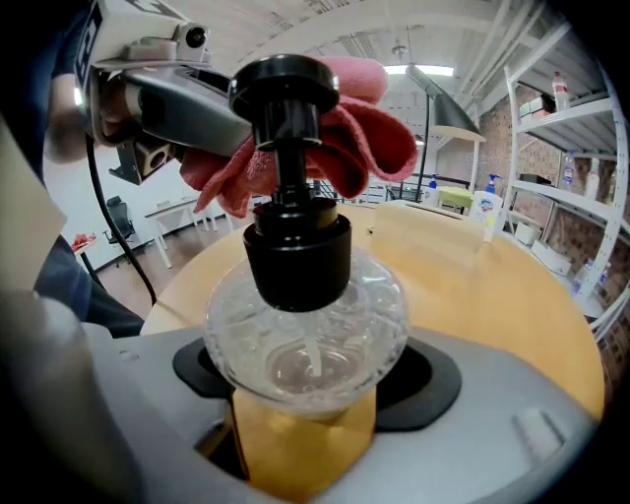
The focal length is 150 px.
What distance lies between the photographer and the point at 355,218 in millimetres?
485

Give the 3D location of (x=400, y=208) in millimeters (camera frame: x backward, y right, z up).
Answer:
(-288, 188, 84)

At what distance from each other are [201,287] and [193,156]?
0.218 m

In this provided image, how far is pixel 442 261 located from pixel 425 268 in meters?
0.040

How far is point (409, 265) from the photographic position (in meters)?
0.233

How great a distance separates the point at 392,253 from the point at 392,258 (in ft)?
0.065

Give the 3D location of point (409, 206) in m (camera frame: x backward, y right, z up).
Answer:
(-0.299, 0.223, 0.094)

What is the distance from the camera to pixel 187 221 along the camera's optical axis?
113.62 inches

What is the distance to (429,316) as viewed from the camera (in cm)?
14.0

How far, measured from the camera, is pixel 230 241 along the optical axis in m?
0.362

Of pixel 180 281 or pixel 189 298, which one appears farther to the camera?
pixel 180 281

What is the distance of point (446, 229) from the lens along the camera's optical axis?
0.693 feet

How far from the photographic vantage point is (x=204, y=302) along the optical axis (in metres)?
0.180

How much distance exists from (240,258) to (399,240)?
0.330 meters

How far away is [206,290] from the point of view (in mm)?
202

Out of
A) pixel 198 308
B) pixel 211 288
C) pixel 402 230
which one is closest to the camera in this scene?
pixel 198 308
